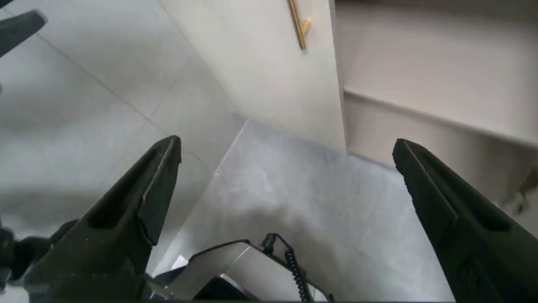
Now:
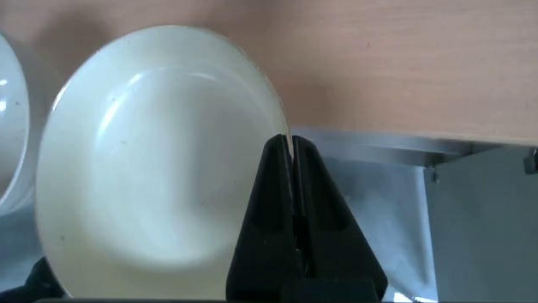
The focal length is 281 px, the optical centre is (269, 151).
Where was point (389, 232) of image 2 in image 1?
[430, 270]
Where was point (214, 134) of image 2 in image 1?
out of view
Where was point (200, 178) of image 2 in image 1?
out of view
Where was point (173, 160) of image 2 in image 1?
out of view
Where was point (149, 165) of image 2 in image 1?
out of view
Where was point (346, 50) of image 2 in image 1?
out of view
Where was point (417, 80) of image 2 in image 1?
out of view
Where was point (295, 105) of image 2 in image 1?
out of view
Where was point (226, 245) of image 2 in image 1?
out of view
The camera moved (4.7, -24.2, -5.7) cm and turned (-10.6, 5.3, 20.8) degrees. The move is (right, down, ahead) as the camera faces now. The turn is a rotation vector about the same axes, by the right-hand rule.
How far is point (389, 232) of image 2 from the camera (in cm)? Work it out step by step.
Same point in image 1: (430, 270)
Lens distortion: small
Without the rotation = (430, 270) rotated by (10.6, -5.3, -20.8) degrees = (412, 156)
Parallax in y = 156 - 232 = -76 px
Pixels from centre = 156 - 151 = 5 px
Depth = (focal length * move down - pixels from centre * move ahead) / parallax = (281 * (-24.2) - 5 * (-5.7)) / (-76) = (-6800.2 - (-28.5)) / (-76) = -6771.7 / (-76) = 89.1 cm
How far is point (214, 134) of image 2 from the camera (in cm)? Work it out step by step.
Same point in image 1: out of view, so can't triangulate
Depth by eye: about 18.7 cm
